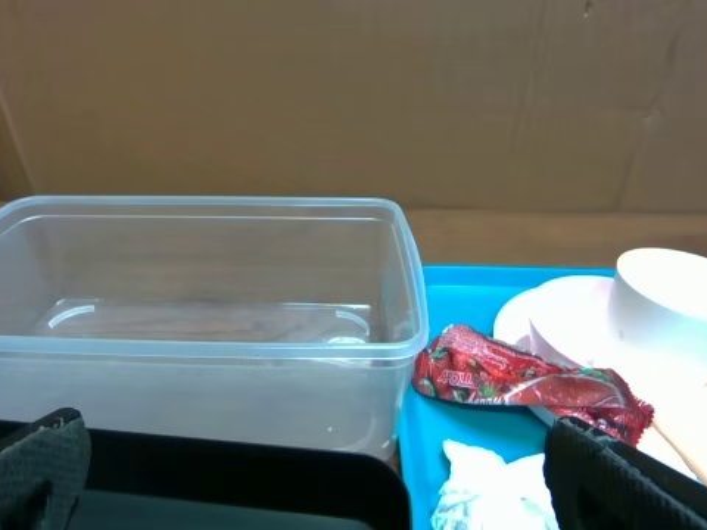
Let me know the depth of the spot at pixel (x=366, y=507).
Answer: About 24.5 cm.
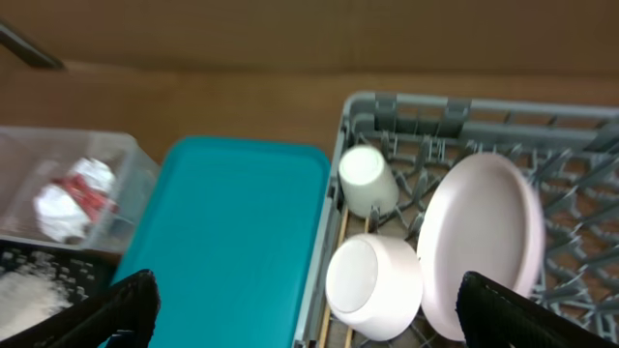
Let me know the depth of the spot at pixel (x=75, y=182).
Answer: About 54.4 cm.
